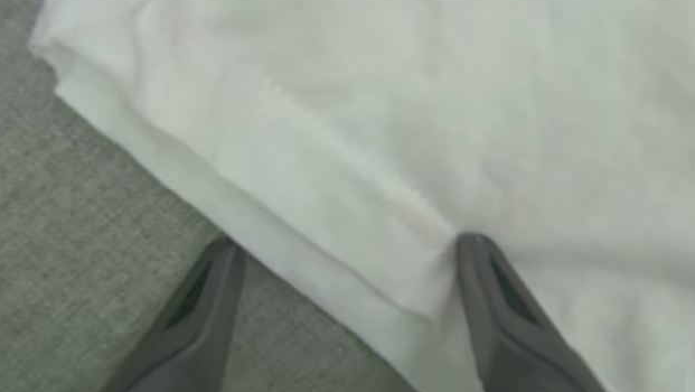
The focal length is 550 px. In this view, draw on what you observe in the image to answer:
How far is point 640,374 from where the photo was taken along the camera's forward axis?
93mm

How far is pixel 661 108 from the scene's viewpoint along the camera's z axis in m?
0.091

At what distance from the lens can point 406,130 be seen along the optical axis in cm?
9.1

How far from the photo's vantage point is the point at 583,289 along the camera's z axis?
96mm

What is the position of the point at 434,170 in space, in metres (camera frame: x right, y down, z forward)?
(0.015, -0.004, 0.092)

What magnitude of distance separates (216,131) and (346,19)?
2.7 cm

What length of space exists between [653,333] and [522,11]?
58 mm

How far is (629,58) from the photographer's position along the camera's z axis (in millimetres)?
88

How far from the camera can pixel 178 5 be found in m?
0.084

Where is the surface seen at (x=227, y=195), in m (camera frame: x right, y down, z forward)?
(-0.019, 0.000, 0.088)

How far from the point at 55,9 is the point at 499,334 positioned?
84mm

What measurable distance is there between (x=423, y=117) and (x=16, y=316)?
0.076 metres

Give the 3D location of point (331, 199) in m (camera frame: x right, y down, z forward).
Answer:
(-0.003, 0.001, 0.091)

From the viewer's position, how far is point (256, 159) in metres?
0.089

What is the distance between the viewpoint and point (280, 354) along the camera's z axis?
9.1cm

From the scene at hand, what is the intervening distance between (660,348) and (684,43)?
0.165ft

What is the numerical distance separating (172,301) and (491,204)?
2.17 inches

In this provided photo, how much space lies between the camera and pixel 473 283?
0.289 feet
